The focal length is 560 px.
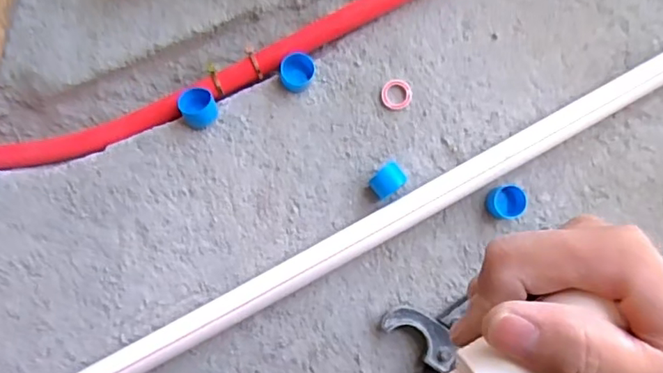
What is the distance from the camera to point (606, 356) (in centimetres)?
19.4

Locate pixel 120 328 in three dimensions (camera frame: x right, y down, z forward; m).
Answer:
(-0.172, 0.116, 0.457)

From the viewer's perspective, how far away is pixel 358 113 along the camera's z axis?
0.480 meters

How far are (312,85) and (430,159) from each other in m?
0.120

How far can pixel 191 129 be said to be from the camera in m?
0.466

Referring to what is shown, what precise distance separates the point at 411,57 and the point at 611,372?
1.118ft

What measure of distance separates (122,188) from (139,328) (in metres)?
0.116

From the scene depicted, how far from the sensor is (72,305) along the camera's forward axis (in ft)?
1.493

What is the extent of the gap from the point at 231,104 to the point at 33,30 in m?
0.175

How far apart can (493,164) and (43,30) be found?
1.278ft

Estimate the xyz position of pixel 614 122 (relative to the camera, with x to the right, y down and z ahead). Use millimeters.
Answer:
(249, -56, 492)

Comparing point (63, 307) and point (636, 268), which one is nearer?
point (636, 268)

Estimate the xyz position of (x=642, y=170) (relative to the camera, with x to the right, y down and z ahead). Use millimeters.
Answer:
(273, -14, 490)

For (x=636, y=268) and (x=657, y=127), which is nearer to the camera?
(x=636, y=268)

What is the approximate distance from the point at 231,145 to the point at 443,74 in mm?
193

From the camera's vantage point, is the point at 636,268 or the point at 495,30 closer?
the point at 636,268

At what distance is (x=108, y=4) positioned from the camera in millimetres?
468

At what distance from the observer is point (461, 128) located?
1.588ft

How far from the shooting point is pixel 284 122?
0.475 m

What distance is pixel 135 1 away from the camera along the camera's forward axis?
1.542 feet

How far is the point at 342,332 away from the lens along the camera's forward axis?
46.8 cm
